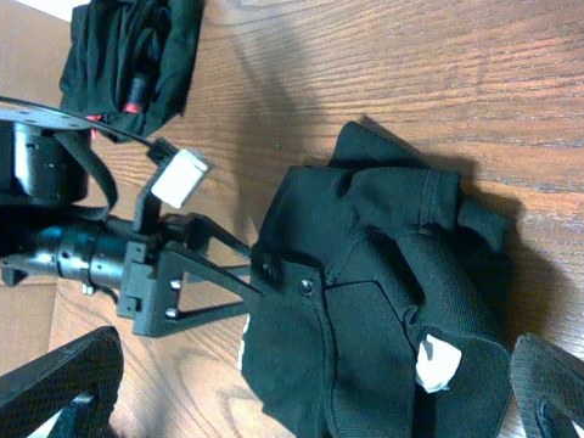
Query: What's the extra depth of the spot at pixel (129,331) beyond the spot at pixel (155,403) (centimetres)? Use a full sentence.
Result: Subtracting the depth of the spot at pixel (155,403) from that of the spot at pixel (129,331) gives 8.2 centimetres.
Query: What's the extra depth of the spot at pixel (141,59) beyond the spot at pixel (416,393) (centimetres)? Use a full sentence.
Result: Subtracting the depth of the spot at pixel (416,393) from that of the spot at pixel (141,59) gives 30.9 centimetres.
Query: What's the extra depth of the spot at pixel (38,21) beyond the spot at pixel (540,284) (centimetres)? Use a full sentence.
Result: Subtracting the depth of the spot at pixel (540,284) from that of the spot at pixel (38,21) gives 66.0 centimetres.
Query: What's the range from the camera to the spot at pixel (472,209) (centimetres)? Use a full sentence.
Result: From the viewpoint of this photo, the spot at pixel (472,209) is 23.2 centimetres away.
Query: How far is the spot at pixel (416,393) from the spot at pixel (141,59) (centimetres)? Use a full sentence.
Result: A straight line from the spot at pixel (416,393) to the spot at pixel (141,59) would be 52.2 centimetres long.
